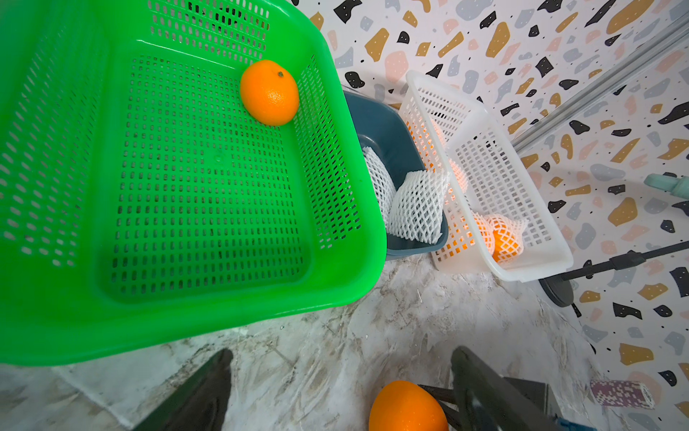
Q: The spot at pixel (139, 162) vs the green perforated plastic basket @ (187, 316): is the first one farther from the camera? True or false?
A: True
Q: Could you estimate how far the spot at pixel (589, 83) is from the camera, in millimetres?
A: It's 575 millimetres away.
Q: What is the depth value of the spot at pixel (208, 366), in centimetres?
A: About 8.3 centimetres.
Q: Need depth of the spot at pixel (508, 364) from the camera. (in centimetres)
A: It's 37.8 centimetres away.
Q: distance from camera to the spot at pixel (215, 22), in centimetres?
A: Estimated at 29.5 centimetres.
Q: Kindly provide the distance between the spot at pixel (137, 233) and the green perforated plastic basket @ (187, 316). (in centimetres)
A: roughly 12.4 centimetres
